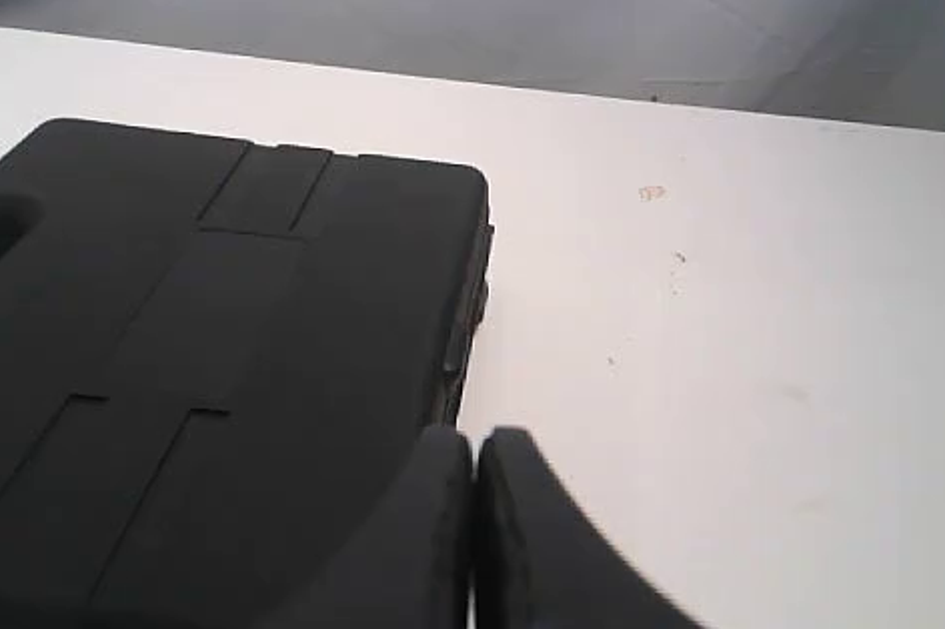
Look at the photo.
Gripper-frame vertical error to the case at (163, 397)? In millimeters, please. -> Down by 66 mm
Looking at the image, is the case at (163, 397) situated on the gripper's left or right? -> Left
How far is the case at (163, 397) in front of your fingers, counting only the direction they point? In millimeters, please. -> 168 mm
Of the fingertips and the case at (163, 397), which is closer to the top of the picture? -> The case at (163, 397)
